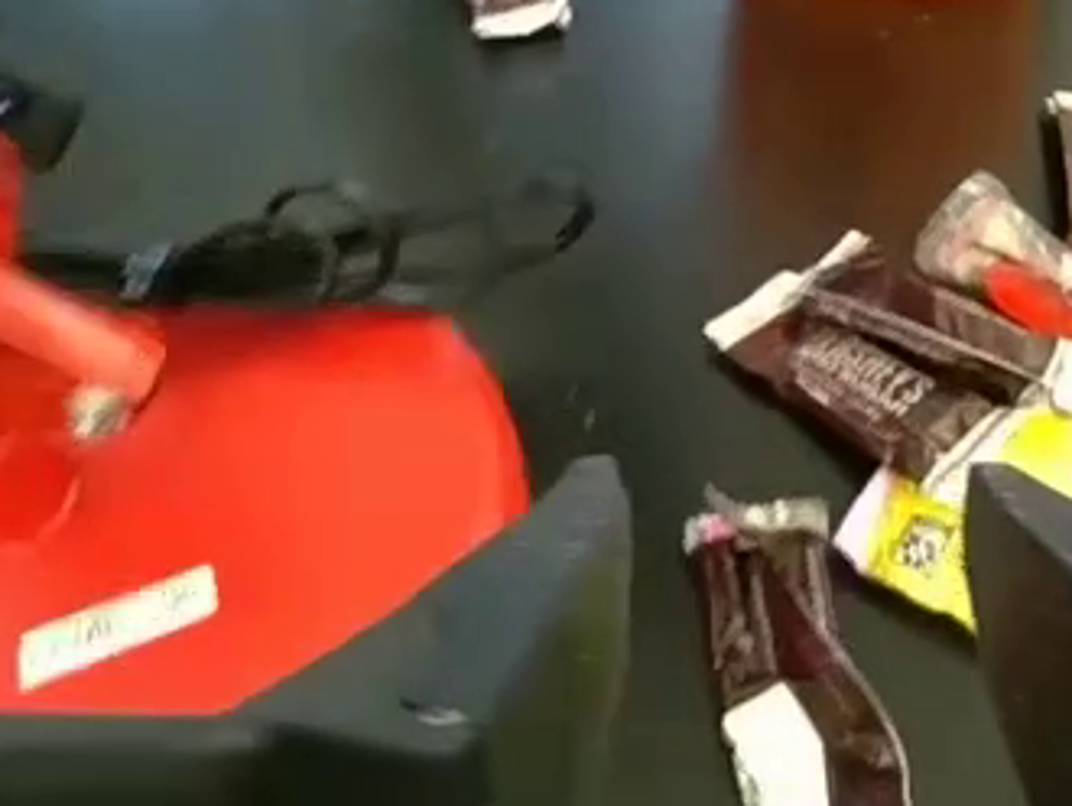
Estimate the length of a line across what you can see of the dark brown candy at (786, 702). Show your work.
True span ≈ 3.1 cm
Endpoints: (717, 715), (871, 688)
Span in pixels = √((871 − 717)² + (715 − 688)²) = 156 px
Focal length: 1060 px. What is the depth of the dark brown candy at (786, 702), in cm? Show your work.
Distance = focal length × true span ÷ span in pixels = 1060 × 3.1 ÷ 156 = 21.1 cm
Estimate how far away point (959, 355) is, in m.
0.246
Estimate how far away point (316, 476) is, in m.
0.210
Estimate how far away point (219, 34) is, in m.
0.341
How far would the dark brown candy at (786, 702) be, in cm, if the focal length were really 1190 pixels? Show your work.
Distance = focal length × true span ÷ span in pixels = 1190 × 3.1 ÷ 156 = 23.6 cm
